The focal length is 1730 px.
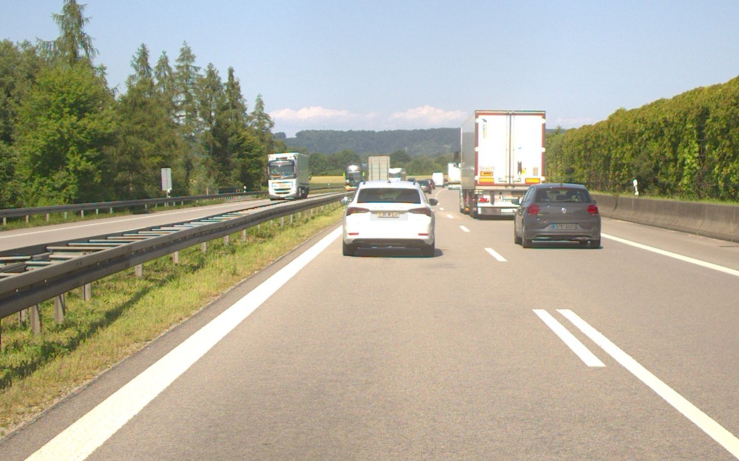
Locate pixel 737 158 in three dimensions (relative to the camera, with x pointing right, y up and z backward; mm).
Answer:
(11569, 2241, -54061)

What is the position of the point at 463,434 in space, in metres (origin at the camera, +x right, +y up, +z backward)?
(0.55, -1.18, -10.03)

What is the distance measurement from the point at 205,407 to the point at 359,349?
385 centimetres

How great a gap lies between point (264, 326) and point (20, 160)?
206ft

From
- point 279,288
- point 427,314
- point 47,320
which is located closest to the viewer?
point 47,320

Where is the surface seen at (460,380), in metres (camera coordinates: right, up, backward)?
(0.67, -1.09, -12.67)

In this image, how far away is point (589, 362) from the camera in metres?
13.9

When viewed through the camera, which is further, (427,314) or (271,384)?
(427,314)

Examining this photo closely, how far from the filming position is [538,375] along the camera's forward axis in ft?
42.9

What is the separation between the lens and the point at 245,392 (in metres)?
11.9

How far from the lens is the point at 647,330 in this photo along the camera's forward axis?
16.9 m

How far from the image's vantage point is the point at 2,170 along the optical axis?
7247 centimetres

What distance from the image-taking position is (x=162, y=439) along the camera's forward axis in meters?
9.75

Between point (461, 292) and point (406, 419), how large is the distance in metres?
11.3

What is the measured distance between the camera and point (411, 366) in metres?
13.7

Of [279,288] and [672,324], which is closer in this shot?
[672,324]

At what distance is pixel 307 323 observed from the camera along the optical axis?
17201 mm

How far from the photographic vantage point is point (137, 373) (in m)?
13.0

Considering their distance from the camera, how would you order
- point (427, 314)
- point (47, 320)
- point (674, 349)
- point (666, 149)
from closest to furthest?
1. point (674, 349)
2. point (47, 320)
3. point (427, 314)
4. point (666, 149)

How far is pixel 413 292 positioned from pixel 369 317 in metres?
3.78

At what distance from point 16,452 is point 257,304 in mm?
10114

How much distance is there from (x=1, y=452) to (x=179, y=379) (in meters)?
3.36
